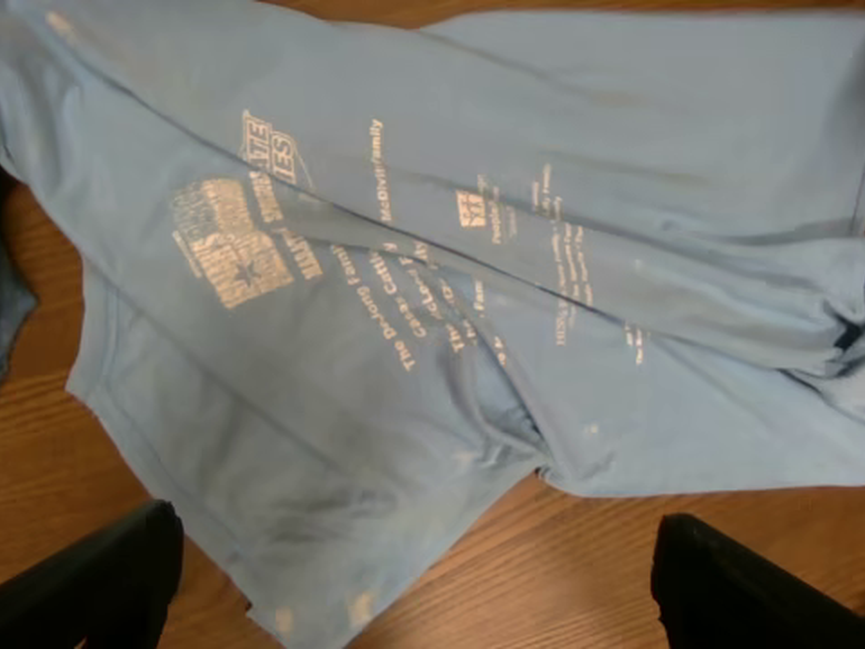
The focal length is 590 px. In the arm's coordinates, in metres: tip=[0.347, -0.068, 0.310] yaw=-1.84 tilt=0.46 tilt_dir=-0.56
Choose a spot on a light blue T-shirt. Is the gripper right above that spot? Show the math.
Light blue T-shirt: pixel (482, 258)
Going straight down, the gripper lands at: (354, 364)
Gap right in the picture ≈ 0.090 m
Gap up in the picture ≈ 0.076 m
Picture right, in the arm's axes = (cos(yaw), sin(yaw)) = (cos(-1.84), sin(-1.84)) = (-0.266, -0.964)
Picture up, in the arm's axes = (-sin(yaw), cos(yaw)) = (0.964, -0.266)
Move = gap right * picture right + gap up * picture up = 0.090 * (-0.266, -0.964) + 0.076 * (0.964, -0.266) = (0.049, -0.107) m
Target = tip + move = (0.347, -0.068) + (0.049, -0.107) = (0.396, -0.175) m
Distance to move = sqrt(0.049^2 + (-0.107)^2) = 0.118 m
Lined up (within 0.02 m)? 0.118 >= 0.02, so no
